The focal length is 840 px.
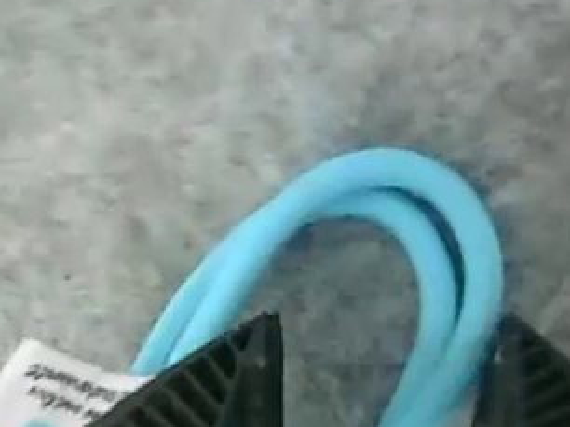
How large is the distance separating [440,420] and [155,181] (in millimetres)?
64

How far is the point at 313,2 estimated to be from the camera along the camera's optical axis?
136 mm

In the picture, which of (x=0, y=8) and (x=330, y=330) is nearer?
(x=330, y=330)

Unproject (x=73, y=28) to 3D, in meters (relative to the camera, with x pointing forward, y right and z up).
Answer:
(0.156, -0.038, 0.033)

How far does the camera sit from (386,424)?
0.407ft

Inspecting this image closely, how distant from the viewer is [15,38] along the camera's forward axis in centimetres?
16.1

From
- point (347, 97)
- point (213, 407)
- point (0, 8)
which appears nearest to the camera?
point (213, 407)

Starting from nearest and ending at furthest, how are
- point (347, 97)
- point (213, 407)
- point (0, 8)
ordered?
point (213, 407), point (347, 97), point (0, 8)

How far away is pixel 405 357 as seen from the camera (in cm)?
13.0

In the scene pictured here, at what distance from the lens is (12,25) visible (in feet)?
0.528

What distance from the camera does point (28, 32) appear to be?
16.0 cm

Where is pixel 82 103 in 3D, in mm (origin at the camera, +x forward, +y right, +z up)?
(155, -36, 20)

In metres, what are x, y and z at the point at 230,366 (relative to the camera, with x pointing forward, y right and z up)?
(0.120, -0.008, -0.022)

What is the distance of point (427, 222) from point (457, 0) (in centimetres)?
3.4

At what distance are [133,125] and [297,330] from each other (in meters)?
0.047

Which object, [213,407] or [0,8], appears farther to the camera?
[0,8]

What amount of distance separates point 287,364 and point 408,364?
2.1cm

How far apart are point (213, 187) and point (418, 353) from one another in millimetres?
45

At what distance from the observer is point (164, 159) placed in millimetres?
148

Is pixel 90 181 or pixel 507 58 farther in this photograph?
pixel 90 181

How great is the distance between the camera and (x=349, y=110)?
133 millimetres

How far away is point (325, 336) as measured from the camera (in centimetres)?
13.4
